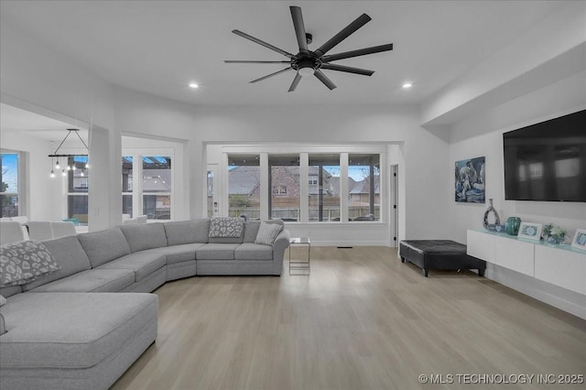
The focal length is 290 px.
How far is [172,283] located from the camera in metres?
4.37

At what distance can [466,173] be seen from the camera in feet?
16.6

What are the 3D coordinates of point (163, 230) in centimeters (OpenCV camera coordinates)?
(-227, 62, 506)

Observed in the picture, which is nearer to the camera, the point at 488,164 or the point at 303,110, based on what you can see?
the point at 488,164

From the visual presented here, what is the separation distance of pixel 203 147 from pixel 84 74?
2.25 meters

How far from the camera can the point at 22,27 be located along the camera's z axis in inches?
120

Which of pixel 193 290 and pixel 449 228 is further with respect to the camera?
pixel 449 228

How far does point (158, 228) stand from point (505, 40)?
5.55 m

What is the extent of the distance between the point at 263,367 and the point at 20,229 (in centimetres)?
477

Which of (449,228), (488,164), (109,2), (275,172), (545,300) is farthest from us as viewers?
(275,172)

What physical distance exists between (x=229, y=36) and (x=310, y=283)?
342 centimetres

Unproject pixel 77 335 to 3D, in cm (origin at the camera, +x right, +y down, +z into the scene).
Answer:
(-136, 89, 182)

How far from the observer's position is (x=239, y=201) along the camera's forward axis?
7.71 metres

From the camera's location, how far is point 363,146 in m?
7.46

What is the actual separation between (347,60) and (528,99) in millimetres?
2412

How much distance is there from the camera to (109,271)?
3355mm

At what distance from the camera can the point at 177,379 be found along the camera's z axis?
2.08 meters

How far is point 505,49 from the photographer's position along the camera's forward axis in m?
3.37

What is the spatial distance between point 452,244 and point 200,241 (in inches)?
177

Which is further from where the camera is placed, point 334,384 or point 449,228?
point 449,228

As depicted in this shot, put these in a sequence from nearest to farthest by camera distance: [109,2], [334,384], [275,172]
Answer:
[334,384] < [109,2] < [275,172]

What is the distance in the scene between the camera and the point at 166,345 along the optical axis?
2.54 metres

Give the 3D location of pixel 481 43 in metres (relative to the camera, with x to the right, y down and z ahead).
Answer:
(2.17, -1.75, 3.32)
